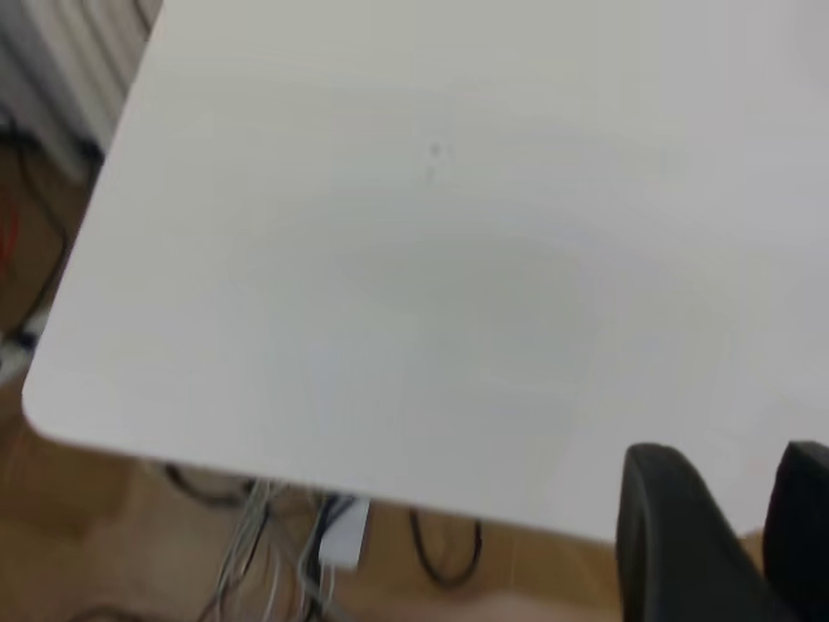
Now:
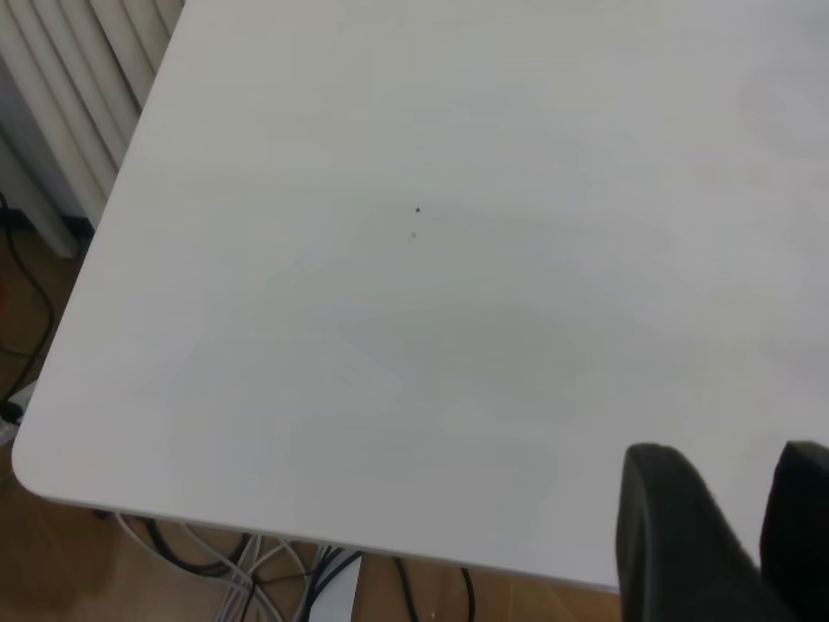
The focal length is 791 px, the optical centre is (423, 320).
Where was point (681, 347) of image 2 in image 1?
[705, 305]
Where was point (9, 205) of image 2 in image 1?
[19, 127]
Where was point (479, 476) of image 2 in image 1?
[492, 430]
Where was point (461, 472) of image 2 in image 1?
[473, 426]
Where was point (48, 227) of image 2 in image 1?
[60, 155]
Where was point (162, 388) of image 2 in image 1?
[173, 331]
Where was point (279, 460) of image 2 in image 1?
[289, 408]
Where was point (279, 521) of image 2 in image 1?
[288, 469]
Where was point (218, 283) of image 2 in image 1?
[230, 224]
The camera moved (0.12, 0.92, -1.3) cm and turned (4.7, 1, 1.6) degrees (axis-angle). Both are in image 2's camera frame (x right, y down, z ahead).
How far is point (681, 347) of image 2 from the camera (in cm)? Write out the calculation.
Same point in image 1: (705, 305)
Lens distortion: small
Corrected for the turn = (705, 305) rotated by (-4.7, -1, -1.6) degrees = (690, 362)
Shift in y = 362 - 347 = 15 px
Pixels from centre = 362 - 320 = 42 px
Depth = (focal length * move down - pixels from centre * move ahead) / shift = (791 * 0.92 - 42 * (-1.3)) / 15 = (727.72 - (-54.6)) / 15 = 782.32 / 15 = 52.2 cm
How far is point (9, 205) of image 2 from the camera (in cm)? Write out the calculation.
Same point in image 1: (19, 127)
Lens distortion: small
Corrected for the turn = (19, 127) rotated by (-4.7, -1, -1.6) degrees = (4, 204)
Shift in x = 4 - 9 = -5 px, too small to triangulate
Estimated depth ≈ 128.3 cm
